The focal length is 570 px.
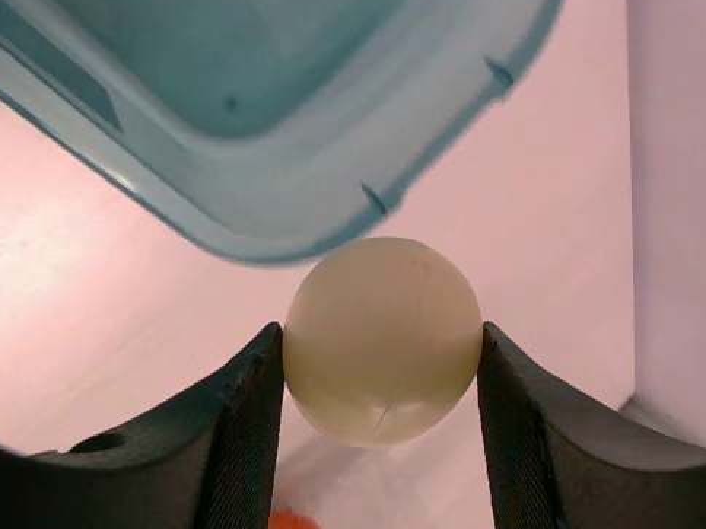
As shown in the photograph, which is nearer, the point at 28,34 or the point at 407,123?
the point at 28,34

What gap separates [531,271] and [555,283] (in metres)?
0.053

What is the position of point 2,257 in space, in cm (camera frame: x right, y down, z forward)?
(-17.3, -0.4, 28.9)

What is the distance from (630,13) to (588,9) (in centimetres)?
5.2

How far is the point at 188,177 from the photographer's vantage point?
0.317 meters

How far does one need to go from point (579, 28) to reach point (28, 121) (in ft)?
1.243

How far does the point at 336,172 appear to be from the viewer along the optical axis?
37.2 cm

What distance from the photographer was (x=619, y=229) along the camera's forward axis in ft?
1.994

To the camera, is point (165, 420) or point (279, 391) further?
point (279, 391)

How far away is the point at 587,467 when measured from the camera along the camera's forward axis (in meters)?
0.065

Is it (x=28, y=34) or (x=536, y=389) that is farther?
(x=28, y=34)

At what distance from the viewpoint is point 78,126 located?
277 mm

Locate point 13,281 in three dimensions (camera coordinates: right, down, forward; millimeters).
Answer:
(-173, 9, 298)

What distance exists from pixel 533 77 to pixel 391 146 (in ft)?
0.616

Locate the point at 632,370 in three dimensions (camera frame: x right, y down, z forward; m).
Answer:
(0.425, 0.161, 0.839)

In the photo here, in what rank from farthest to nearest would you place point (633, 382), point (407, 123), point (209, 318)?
point (633, 382), point (209, 318), point (407, 123)

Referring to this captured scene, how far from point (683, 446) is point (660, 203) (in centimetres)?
56.7

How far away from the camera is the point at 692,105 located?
1.479ft

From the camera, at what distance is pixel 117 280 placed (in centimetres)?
32.7

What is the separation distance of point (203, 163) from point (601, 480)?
0.294 meters

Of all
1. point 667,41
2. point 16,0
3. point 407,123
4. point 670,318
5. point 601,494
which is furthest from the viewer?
point 670,318

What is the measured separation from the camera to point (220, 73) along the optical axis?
30.2 centimetres

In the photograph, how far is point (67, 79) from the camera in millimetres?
265
